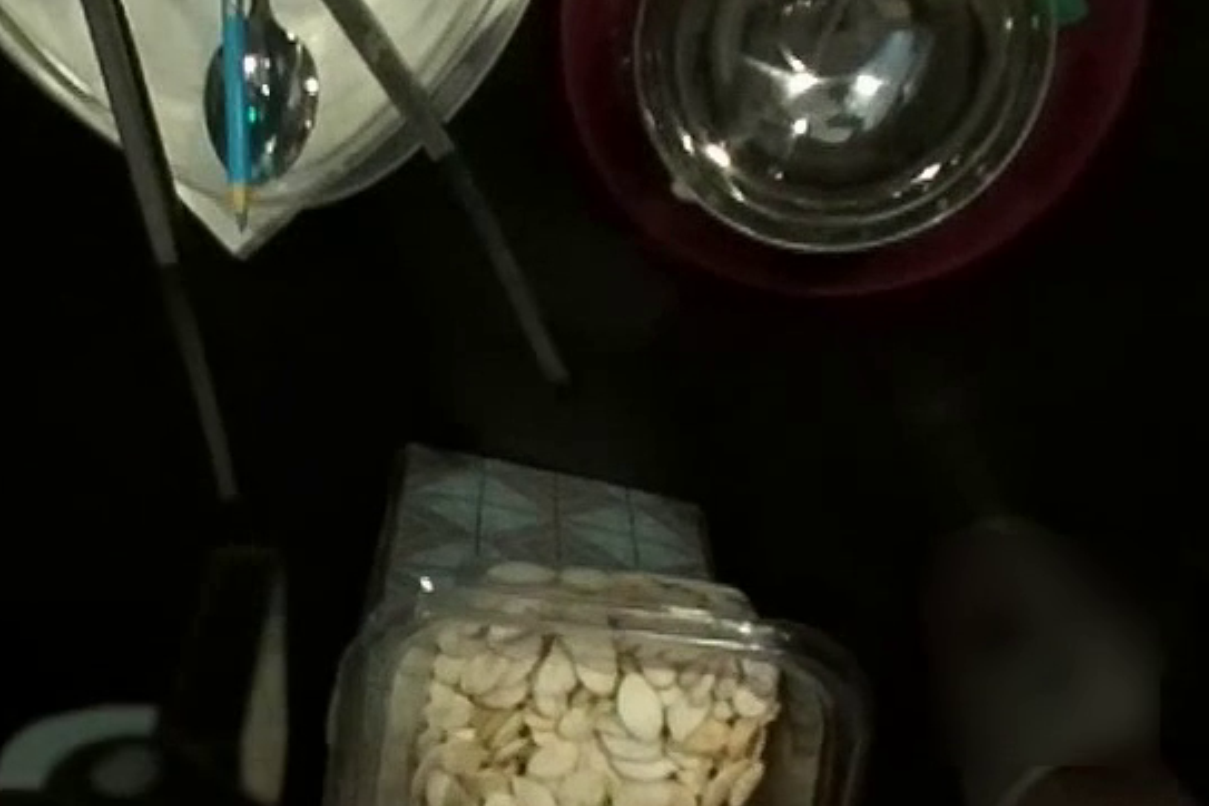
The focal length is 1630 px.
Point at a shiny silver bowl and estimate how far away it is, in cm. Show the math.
Position in the image: (844, 32)
Edges: (635, 42), (1054, 42)
Size in the image = 1054 − 635 = 419 px
Actual size ≈ 12.1 cm
Depth = focal length × actual size ÷ size in the image = 1630 × 12.1 ÷ 419 = 47.1 cm
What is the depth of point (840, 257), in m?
0.556
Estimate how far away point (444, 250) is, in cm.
58.6
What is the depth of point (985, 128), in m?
0.490
